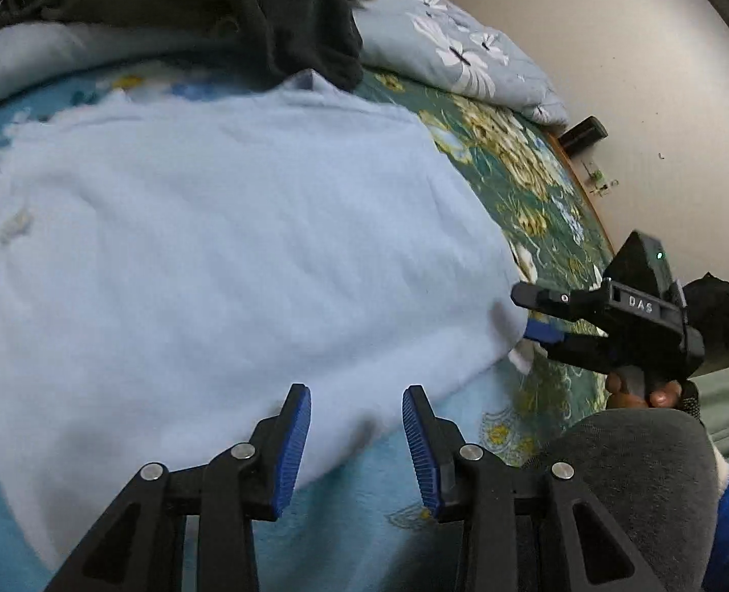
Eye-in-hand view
Operator: camera to the pale blue garment at [226, 237] distance pls
Tell me briefly.
Robot: That's 0.139 m.
Operator: closer to camera: the surface at [136, 461] or the surface at [508, 108]? Tell me briefly.
Robot: The surface at [136, 461] is in front.
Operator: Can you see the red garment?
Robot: no
Operator: For this image, determine the depth of the grey-blue floral duvet at [455, 54]. Tell me briefly.
Robot: Close to 0.385 m.
Operator: Depth reading at the surface at [333, 221]? Tell me briefly.
Robot: Depth: 0.171 m.
